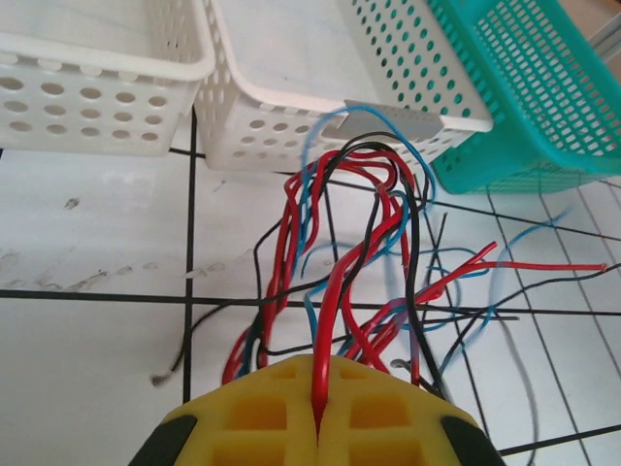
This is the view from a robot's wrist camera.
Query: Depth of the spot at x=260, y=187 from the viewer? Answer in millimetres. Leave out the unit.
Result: 266
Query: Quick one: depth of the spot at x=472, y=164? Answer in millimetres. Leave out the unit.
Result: 324
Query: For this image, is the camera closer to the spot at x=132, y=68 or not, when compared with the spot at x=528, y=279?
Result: yes
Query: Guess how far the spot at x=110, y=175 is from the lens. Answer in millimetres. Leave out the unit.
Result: 220
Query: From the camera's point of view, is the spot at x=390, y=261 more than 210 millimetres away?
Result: yes
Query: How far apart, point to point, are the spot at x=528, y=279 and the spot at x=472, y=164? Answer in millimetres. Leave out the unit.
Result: 129
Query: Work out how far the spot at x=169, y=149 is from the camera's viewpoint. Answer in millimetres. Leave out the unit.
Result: 245
